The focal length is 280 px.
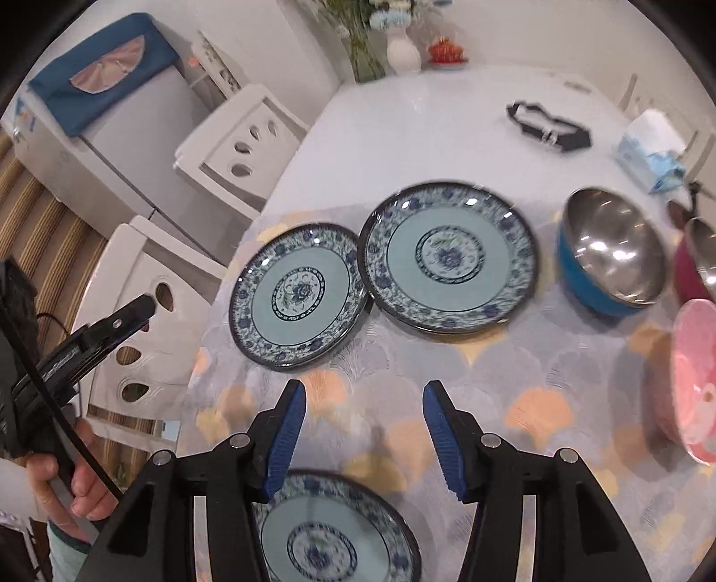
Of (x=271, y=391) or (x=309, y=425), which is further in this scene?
(x=271, y=391)

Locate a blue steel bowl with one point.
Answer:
(613,255)

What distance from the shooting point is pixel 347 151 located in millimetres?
423

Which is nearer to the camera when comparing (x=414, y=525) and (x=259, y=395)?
(x=414, y=525)

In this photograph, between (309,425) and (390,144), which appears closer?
(309,425)

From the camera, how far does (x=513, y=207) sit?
23.7cm

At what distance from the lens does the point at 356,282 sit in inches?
10.89

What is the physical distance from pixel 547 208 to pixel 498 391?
21.0 cm

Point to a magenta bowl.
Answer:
(694, 260)

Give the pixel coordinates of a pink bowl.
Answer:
(694, 381)

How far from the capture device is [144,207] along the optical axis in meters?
0.645

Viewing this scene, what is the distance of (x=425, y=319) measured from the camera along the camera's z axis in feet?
0.753

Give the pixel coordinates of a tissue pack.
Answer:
(649,152)

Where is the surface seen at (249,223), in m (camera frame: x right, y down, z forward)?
(-0.229, -0.193, 0.514)

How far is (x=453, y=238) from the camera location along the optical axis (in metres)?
0.259

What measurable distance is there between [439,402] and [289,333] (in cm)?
20.9

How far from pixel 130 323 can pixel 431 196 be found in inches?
12.11

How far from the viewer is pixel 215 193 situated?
440mm

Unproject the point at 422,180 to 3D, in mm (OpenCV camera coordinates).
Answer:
(83, -181, 328)

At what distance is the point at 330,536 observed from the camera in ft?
0.588

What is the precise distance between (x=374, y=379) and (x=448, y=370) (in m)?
0.064
